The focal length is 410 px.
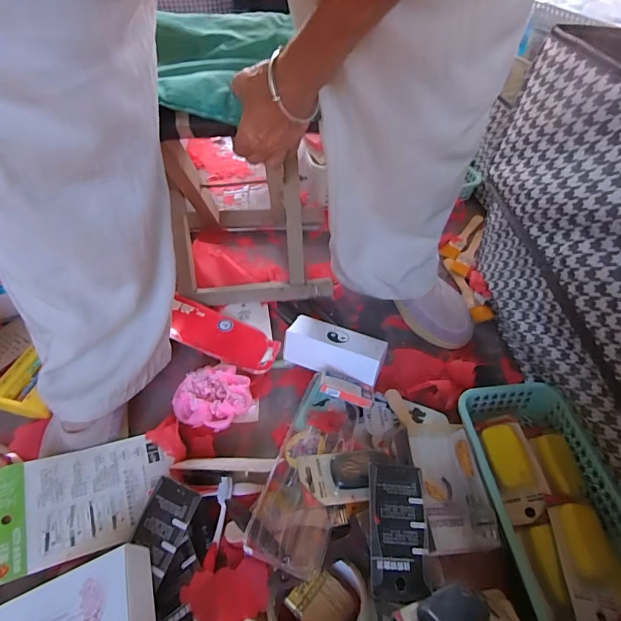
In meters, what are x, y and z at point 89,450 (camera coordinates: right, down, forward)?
(-0.244, 0.154, 0.455)

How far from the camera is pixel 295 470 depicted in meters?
0.44

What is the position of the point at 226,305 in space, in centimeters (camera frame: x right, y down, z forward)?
(-13.1, -0.7, 64.7)

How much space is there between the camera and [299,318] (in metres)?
0.58

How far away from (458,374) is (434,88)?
13.70 inches

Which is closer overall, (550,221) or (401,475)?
(401,475)

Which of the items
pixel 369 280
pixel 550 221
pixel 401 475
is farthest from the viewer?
pixel 369 280

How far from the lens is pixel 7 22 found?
0.798 feet

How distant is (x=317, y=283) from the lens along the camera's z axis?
0.65m

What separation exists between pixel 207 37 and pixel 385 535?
58.8 cm

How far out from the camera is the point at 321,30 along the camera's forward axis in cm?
31.9

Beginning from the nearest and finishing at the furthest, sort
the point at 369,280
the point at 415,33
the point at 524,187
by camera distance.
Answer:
the point at 415,33, the point at 524,187, the point at 369,280

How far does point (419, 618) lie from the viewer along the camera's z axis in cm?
33.8

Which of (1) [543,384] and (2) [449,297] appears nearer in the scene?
(1) [543,384]

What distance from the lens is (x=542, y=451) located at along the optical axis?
464 mm

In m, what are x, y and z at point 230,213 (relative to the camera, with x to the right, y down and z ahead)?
(-0.154, -0.185, 0.789)

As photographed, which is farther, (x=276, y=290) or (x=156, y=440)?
(x=276, y=290)

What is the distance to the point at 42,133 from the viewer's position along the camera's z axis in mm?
288

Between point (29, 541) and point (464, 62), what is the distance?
589 mm

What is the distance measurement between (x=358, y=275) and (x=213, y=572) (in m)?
0.40

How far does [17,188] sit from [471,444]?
49.0 cm

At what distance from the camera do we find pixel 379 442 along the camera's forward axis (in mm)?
503

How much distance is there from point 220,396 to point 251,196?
491 mm
